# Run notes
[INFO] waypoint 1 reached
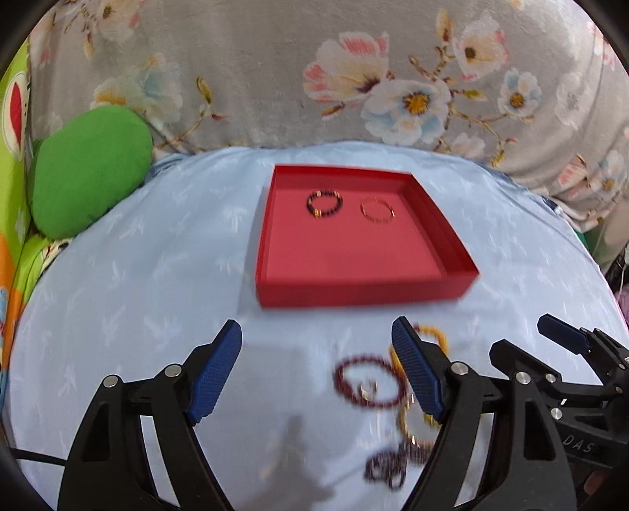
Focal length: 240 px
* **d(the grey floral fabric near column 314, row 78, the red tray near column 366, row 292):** 44 centimeters
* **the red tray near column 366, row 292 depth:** 23 centimeters
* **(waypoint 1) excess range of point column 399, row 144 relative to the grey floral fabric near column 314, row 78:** 15 centimeters
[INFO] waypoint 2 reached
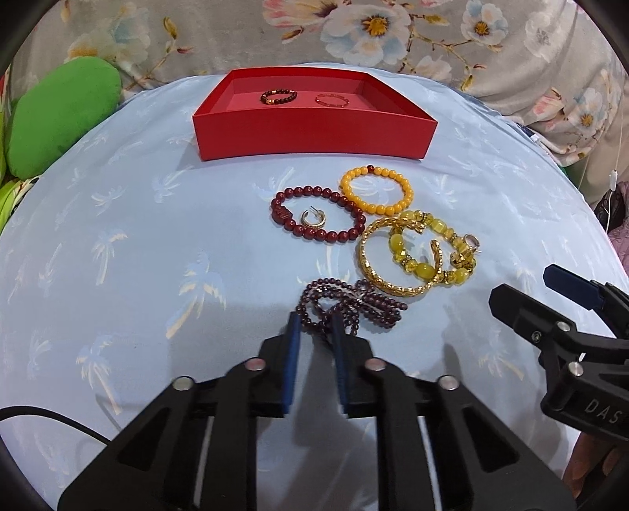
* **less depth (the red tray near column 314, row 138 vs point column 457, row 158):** The red tray near column 314, row 138
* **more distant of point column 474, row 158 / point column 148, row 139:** Point column 474, row 158
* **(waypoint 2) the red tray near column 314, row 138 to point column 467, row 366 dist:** 22 centimeters
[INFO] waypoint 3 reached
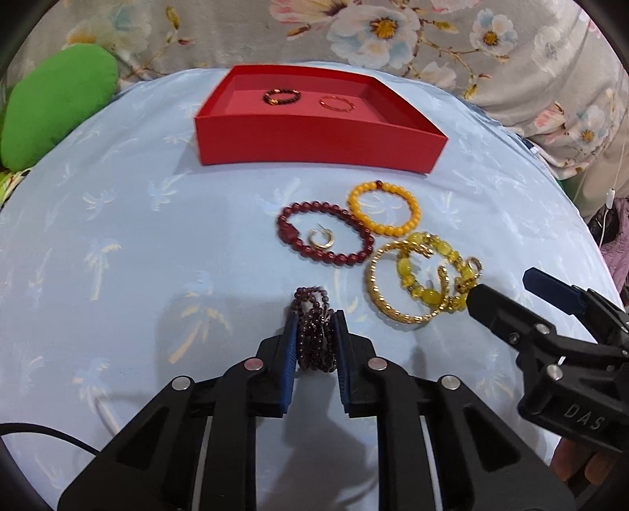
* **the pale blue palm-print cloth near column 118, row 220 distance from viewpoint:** 15 centimeters
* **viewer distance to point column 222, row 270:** 14 centimeters
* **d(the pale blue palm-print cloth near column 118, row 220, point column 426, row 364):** 25 centimeters
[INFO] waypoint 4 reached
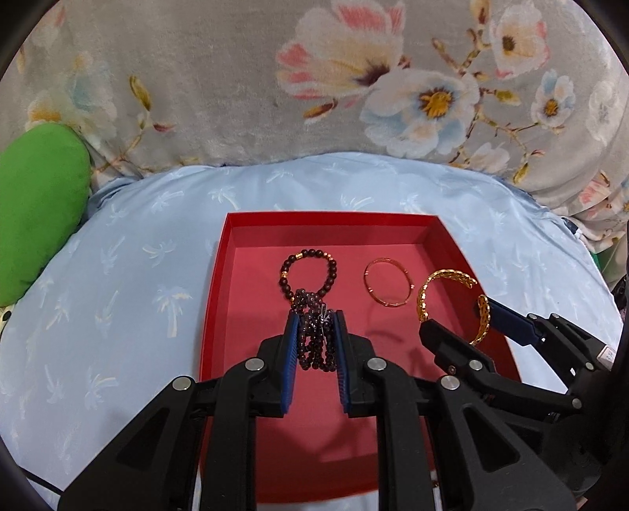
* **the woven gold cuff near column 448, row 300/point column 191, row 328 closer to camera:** Point column 191, row 328
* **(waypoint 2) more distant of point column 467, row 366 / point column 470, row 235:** Point column 470, row 235
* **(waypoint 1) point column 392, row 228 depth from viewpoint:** 35 centimeters
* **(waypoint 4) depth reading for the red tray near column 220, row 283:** 20 centimeters
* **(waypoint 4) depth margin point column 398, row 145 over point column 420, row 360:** 21 centimeters
